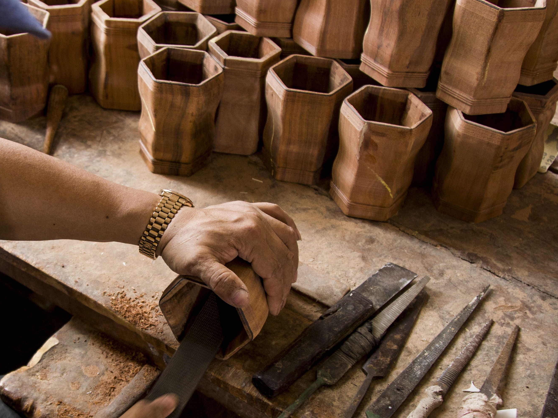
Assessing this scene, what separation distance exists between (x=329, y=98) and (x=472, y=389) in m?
0.87

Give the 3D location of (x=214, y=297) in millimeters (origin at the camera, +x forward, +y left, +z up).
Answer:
(1714, 148, -201)

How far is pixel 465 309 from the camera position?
1951 millimetres

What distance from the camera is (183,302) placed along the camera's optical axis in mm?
1694

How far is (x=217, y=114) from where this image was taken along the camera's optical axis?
2376 millimetres

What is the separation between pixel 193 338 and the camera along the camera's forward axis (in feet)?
5.41

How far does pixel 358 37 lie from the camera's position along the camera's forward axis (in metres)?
2.31

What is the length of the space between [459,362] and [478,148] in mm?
649

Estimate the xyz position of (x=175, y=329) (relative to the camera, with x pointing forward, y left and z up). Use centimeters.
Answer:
(169, 24, -27)

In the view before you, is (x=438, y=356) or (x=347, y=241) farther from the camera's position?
(x=347, y=241)

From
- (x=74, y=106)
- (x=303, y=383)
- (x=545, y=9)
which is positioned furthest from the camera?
(x=74, y=106)

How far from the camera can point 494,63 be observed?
2.12m

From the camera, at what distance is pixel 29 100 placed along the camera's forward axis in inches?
95.9

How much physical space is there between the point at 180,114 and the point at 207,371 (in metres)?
0.82

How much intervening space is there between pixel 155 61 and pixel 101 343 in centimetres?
87

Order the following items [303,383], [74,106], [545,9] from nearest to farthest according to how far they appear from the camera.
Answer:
[303,383], [545,9], [74,106]

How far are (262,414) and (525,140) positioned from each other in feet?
3.47

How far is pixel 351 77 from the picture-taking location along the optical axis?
2.24 m

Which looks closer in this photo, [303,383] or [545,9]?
[303,383]

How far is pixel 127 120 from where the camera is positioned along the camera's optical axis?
2558mm

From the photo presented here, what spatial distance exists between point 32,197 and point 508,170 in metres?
1.30

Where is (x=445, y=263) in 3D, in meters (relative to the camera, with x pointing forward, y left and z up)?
(2.13, -0.43, -0.15)

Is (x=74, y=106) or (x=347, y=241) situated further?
(x=74, y=106)
